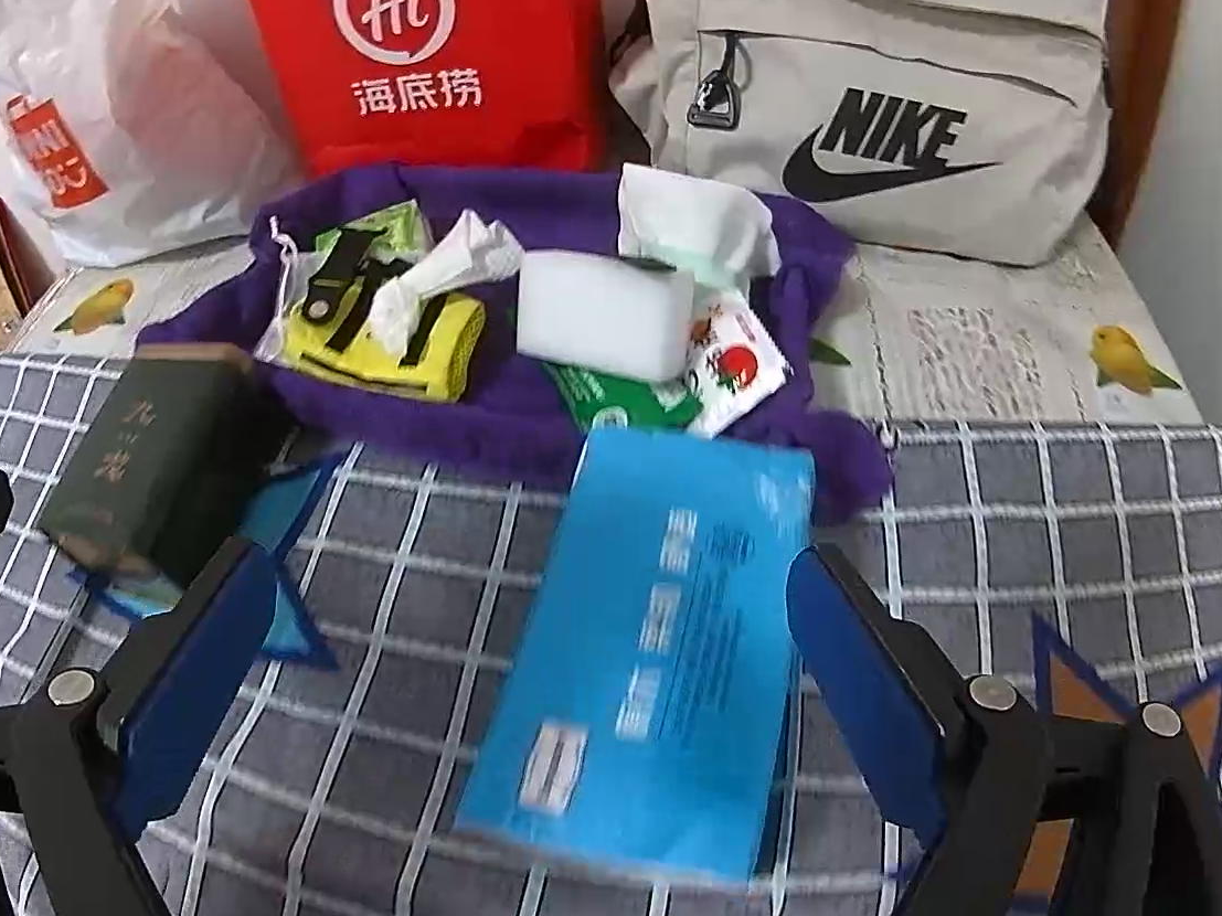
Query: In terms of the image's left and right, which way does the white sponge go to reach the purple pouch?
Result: Right.
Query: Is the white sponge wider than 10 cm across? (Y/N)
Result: N.
